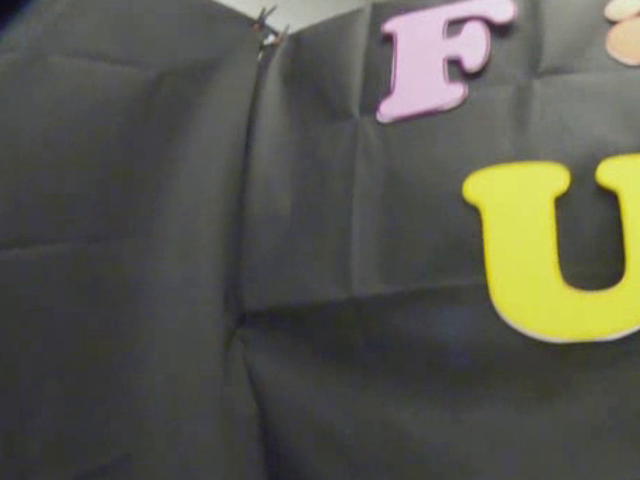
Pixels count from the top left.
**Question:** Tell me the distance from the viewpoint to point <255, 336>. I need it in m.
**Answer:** 0.959

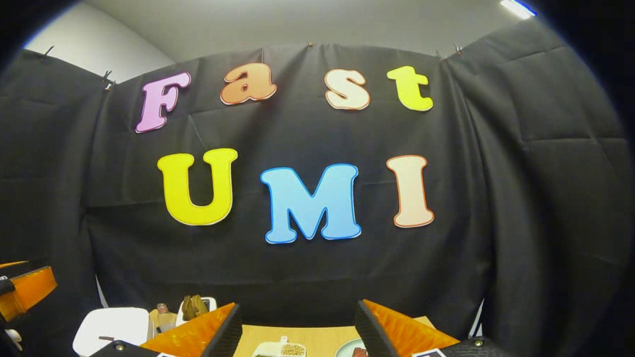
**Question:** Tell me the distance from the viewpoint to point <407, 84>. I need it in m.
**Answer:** 0.946

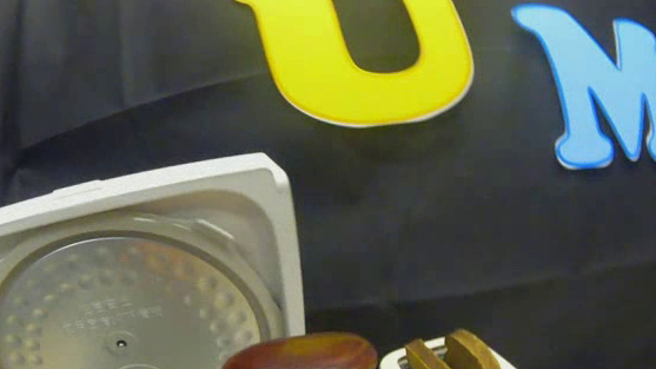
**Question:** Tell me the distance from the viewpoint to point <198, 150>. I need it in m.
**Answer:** 0.538

